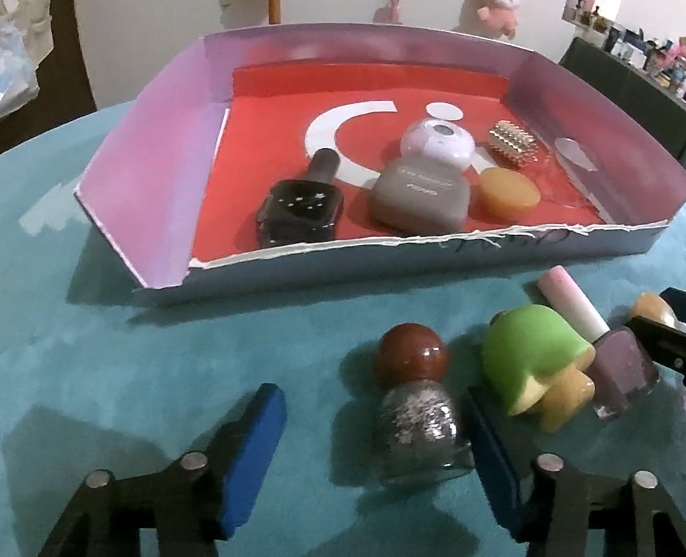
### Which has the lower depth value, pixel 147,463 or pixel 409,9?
Pixel 147,463

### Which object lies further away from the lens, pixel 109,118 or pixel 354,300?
Pixel 109,118

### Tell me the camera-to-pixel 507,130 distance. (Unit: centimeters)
21.5 cm

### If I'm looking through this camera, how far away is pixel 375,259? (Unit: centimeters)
12.8 cm

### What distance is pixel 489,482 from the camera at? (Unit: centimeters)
7.7 cm

